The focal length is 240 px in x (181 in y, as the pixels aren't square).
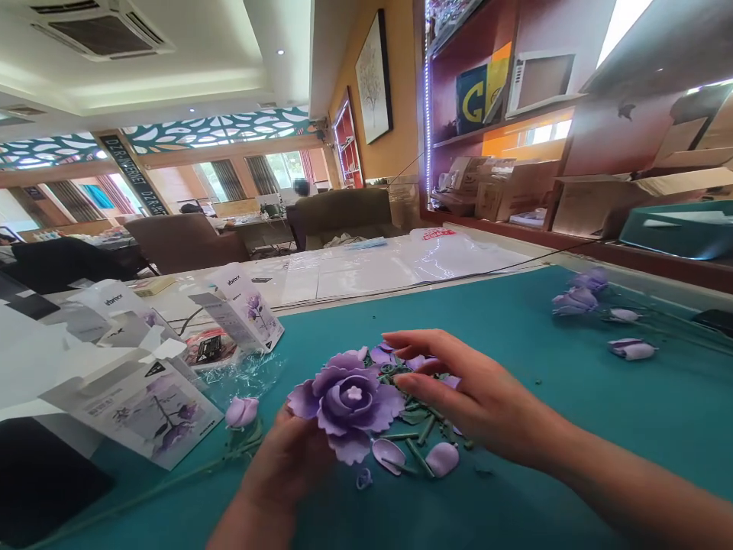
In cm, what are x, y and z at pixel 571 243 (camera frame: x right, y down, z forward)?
(59.3, -12.3, 74.0)

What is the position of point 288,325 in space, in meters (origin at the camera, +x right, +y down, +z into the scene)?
(-0.194, 0.164, 0.580)

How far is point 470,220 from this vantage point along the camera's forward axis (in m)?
1.159

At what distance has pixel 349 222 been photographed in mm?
1871

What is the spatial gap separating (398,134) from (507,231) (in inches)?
63.78

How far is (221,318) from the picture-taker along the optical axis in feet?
1.386

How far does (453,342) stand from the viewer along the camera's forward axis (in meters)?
0.194

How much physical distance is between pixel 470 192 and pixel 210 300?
1.236 m

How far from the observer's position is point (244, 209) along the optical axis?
726.1cm

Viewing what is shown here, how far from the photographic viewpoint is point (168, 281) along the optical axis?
1094mm

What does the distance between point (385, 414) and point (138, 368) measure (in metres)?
0.276

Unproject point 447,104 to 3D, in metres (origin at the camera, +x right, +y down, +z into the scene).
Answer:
(0.400, -1.139, 1.239)

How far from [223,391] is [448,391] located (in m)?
0.406

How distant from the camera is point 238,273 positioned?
444 mm

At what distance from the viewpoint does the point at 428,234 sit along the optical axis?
114.4cm

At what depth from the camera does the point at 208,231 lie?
2.875m
